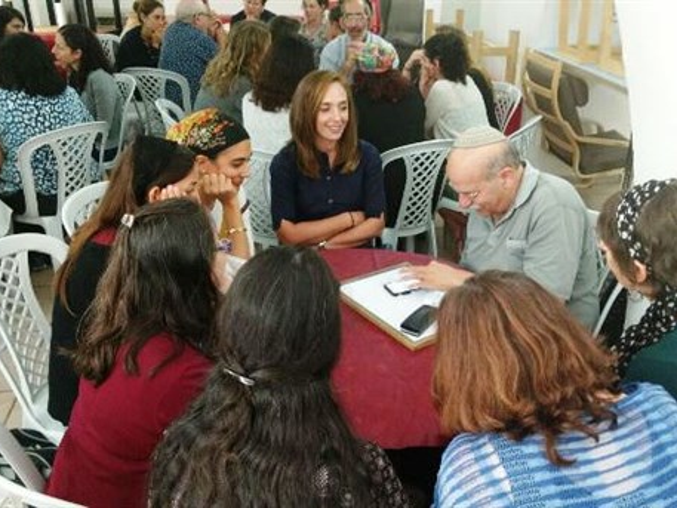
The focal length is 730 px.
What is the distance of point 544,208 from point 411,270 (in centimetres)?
45

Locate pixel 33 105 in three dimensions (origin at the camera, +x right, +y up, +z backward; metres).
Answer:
(-1.39, 0.68, -3.43)

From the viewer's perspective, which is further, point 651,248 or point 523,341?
point 651,248

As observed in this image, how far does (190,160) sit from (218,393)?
1.10 metres

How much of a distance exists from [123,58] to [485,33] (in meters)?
3.01

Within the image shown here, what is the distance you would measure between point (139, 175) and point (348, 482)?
3.81 ft

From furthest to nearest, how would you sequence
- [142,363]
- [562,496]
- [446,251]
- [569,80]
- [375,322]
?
[569,80], [446,251], [375,322], [142,363], [562,496]

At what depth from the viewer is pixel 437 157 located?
129 inches

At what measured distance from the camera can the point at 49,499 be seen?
1186mm

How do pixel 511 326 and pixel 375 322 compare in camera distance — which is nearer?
pixel 511 326

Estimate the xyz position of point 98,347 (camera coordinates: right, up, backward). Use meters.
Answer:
(-0.47, -0.18, -1.47)

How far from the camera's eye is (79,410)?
4.99 ft

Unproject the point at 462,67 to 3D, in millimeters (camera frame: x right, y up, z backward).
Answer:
(650, 975, -3770)

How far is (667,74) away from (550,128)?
3530 mm

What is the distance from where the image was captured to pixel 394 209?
133 inches

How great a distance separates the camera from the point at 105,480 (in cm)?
150

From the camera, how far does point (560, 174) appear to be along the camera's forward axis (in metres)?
5.56

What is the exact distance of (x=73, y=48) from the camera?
421 cm

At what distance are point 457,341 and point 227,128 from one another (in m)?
1.56

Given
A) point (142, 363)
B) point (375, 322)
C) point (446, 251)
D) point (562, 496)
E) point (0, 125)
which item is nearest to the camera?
point (562, 496)

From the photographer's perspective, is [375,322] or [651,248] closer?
[651,248]

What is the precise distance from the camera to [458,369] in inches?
48.0

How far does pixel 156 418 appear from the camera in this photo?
143cm
